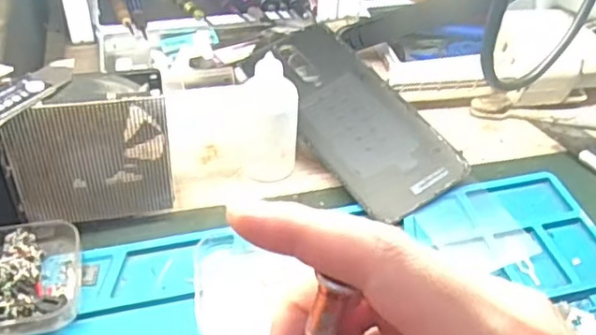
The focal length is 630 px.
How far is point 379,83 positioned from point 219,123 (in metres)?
0.115

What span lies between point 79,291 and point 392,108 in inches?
8.71

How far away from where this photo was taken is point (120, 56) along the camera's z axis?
0.479 meters

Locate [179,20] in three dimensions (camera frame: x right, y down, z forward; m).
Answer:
(-0.095, -0.119, 0.507)

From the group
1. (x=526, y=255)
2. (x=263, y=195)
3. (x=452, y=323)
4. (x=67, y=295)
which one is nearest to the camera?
(x=452, y=323)

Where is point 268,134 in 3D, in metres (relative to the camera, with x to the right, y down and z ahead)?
(-0.018, -0.020, 0.386)

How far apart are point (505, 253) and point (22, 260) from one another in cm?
25.9

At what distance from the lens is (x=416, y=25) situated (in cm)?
52.1

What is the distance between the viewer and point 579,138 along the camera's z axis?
0.440 metres

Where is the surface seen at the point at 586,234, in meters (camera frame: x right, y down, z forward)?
(0.169, 0.039, 0.369)

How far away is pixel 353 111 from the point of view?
16.25 inches

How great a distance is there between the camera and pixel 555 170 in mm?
409

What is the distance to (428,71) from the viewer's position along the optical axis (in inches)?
19.23

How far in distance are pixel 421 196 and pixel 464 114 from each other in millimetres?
108

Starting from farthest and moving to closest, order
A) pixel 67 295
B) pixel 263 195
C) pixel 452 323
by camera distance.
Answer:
1. pixel 263 195
2. pixel 67 295
3. pixel 452 323

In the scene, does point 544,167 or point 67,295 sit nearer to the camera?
point 67,295

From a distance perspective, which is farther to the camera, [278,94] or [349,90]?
[349,90]

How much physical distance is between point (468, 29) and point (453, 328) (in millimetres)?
397

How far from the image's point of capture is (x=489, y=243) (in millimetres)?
360

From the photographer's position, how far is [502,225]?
37.0 cm

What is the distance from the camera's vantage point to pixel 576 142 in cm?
43.4

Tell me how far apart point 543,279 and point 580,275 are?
0.020m

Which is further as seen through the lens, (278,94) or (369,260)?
(278,94)
